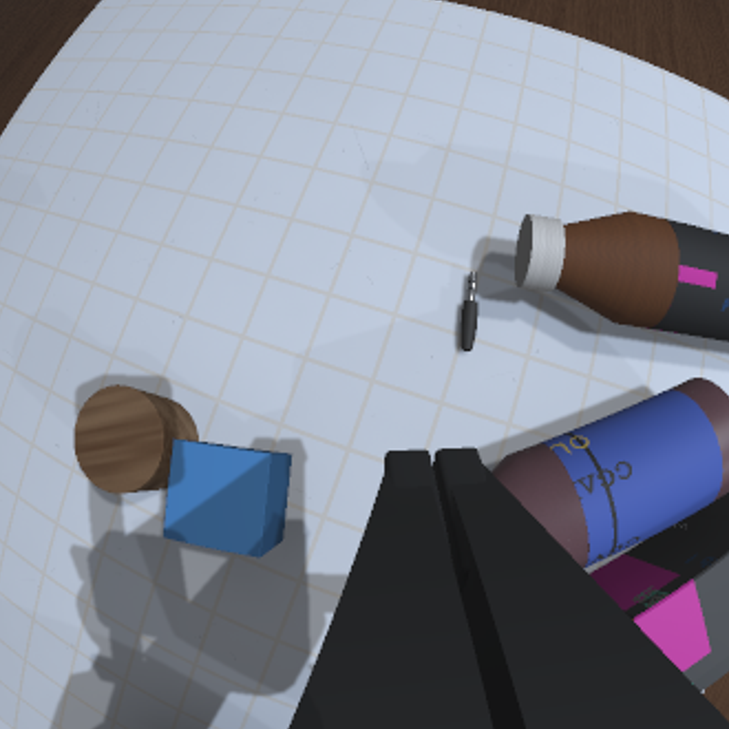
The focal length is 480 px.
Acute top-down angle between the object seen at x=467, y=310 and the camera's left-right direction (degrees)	82
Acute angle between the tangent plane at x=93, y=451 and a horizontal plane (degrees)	0
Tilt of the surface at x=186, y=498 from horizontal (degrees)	0
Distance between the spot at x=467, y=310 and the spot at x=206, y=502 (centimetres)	13
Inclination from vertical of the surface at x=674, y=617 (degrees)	90
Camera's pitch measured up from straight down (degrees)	11
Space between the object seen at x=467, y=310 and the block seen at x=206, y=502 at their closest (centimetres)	8
